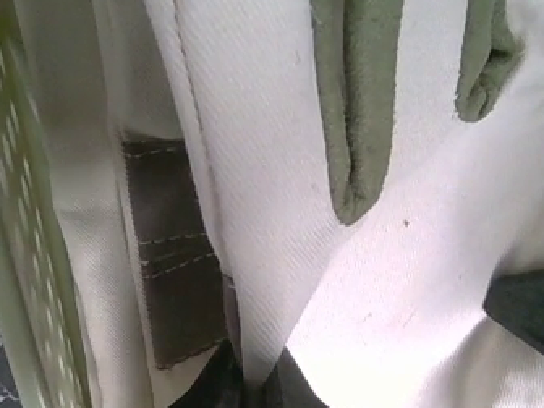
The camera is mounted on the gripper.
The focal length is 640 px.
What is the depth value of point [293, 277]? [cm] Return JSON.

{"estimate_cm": 12.1}

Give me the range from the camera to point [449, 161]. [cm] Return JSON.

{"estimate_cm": 14.5}

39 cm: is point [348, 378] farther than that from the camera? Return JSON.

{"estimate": false}

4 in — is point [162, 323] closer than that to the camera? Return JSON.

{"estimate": false}

